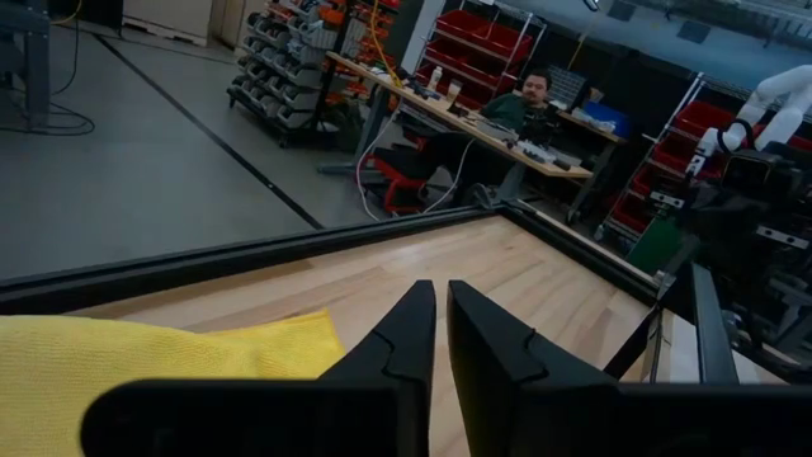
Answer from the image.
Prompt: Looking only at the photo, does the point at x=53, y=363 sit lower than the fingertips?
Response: Yes.

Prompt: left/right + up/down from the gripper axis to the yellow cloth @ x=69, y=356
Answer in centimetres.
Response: Move the gripper 18 cm to the left and 7 cm down.

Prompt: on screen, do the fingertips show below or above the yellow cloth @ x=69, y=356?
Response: In the photo, the fingertips are above the yellow cloth @ x=69, y=356.

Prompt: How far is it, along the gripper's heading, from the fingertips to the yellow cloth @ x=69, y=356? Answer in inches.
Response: 3 in more.

